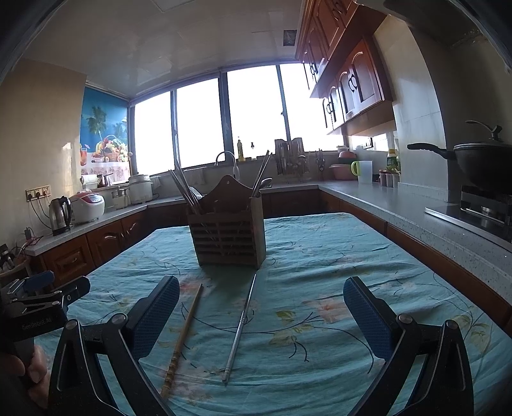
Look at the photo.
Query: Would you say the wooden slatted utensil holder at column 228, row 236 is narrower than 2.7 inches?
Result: No.
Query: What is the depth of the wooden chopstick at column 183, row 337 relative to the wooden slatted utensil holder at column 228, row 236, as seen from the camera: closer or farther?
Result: Closer.
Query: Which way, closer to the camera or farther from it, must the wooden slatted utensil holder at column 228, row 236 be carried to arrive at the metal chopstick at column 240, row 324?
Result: Closer.
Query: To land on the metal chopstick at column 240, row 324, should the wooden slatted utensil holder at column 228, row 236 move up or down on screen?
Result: Down.
